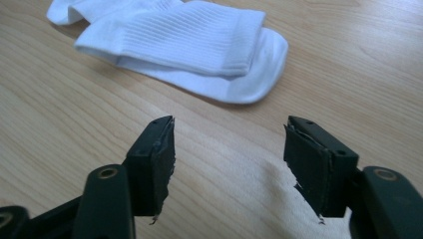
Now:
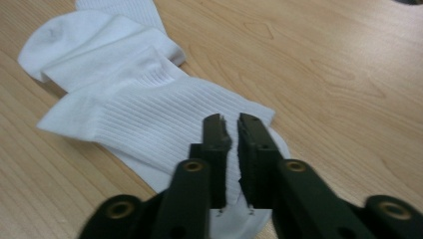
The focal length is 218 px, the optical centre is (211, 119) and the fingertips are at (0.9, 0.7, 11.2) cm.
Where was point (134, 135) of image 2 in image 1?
[153, 47]
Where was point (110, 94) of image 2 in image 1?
[129, 17]
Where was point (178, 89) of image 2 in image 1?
[183, 7]
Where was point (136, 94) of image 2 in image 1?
[150, 14]
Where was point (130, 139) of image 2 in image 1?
[151, 50]
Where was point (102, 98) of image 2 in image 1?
[123, 20]
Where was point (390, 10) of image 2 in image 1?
out of view
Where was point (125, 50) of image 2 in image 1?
out of view
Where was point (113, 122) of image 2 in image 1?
[135, 39]
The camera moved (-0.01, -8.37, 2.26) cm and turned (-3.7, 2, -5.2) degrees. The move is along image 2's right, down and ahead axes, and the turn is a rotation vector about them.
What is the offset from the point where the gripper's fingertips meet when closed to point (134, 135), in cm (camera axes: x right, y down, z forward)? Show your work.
In image 1: (153, 47)
Lens distortion: small
With the camera's turn undone = (153, 47) rotated by (3.7, -2, 5.2) degrees = (151, 25)
Parallax in y = 25 − 135 = -110 px
Pixels from centre = 25 − 119 = -94 px
Depth = (focal length × move down − pixels from centre × move ahead) ÷ parallax = (218 × (-8.37) − (-94) × 2.26) ÷ (-110) = (-1824.66 − (-212.44)) ÷ (-110) = -1612.22 ÷ (-110) = 14.7 cm
Right of the camera = (x − centre x) × depth ÷ focal length = (134 − 211) × 14.7 ÷ 218 = -5.2 cm
Down from the camera = (y − centre y) × depth ÷ focal length = (135 − 119) × 14.7 ÷ 218 = 1.1 cm
From the fingertips = (right, down, depth) − fingertips = (-5.2, 1.1, 14.7) − (0.9, 0.7, 11.2) = (-6.1, 0.4, 3.5) cm
Is that point where the fingertips would close? no
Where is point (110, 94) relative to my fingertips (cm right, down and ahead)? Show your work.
In image 1: (129, 17)
Lens distortion: small
With the camera's turn undone = (129, 17) rotated by (3.7, -2, 5.2) degrees = (128, -10)
Parallax in y = -10 − 94 = -104 px
Pixels from centre = -10 − 119 = -129 px
Depth = (focal length × move down − pixels from centre × move ahead) ÷ parallax = (218 × (-8.37) − (-129) × 2.26) ÷ (-104) = (-1824.66 − (-291.54)) ÷ (-104) = -1533.12 ÷ (-104) = 14.7 cm
Right of the camera = (x − centre x) × depth ÷ focal length = (110 − 211) × 14.7 ÷ 218 = -6.8 cm
Down from the camera = (y − centre y) × depth ÷ focal length = (94 − 119) × 14.7 ÷ 218 = -1.7 cm
From the fingertips = (right, down, depth) − fingertips = (-6.8, -1.7, 14.7) − (0.9, 0.7, 11.2) = (-7.7, -2.4, 3.5) cm
Is that point where the fingertips would close? no
